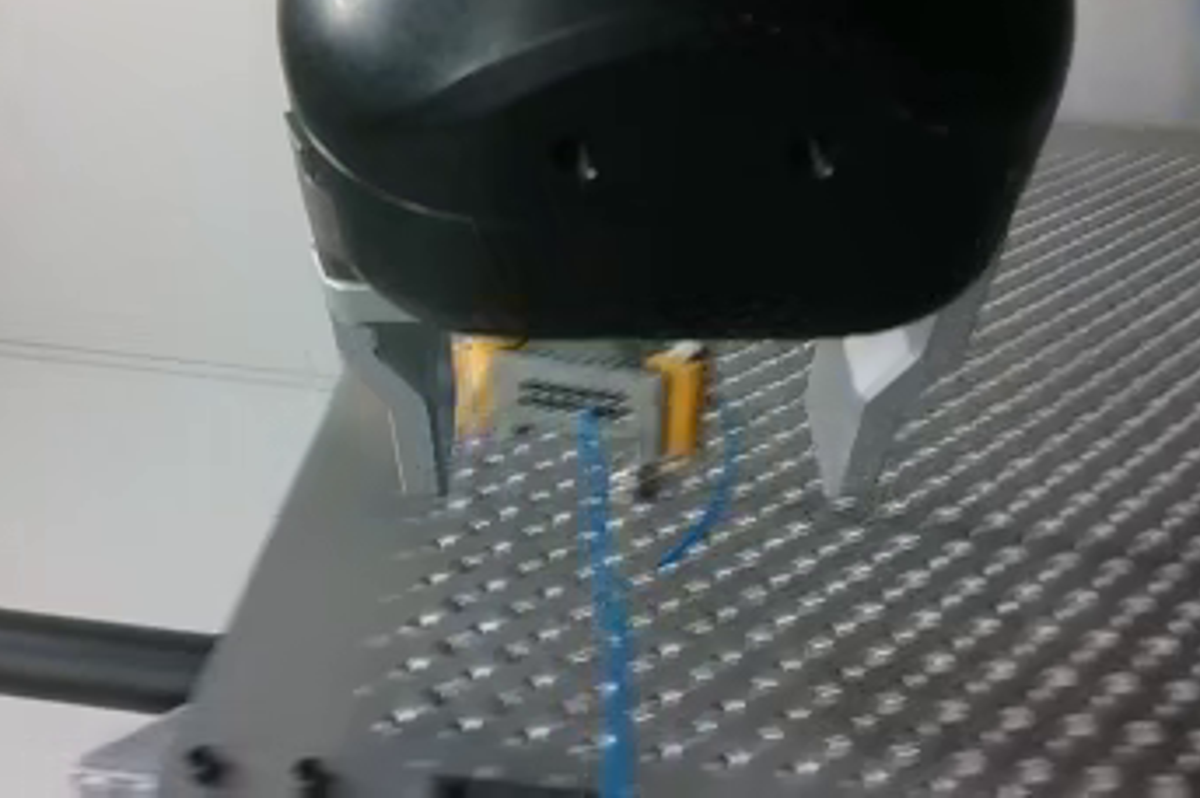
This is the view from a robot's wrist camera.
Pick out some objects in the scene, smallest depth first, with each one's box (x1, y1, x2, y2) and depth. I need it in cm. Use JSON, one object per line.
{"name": "yellow and gray connector", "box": [451, 336, 707, 490], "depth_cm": 29.6}
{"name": "blue cable", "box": [577, 413, 637, 798], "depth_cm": 40.9}
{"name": "blue cable", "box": [658, 406, 738, 570], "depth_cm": 41.2}

